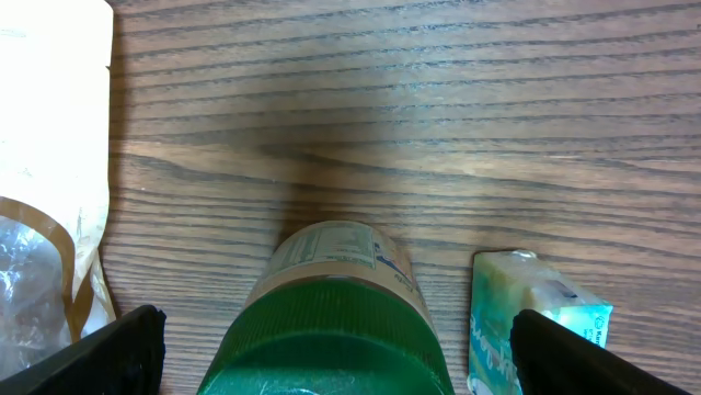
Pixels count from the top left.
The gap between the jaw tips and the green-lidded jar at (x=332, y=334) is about 1.8 centimetres.
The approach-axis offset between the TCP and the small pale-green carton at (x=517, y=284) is 3.2 centimetres.
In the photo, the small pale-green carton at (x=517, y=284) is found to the right of the gripper.
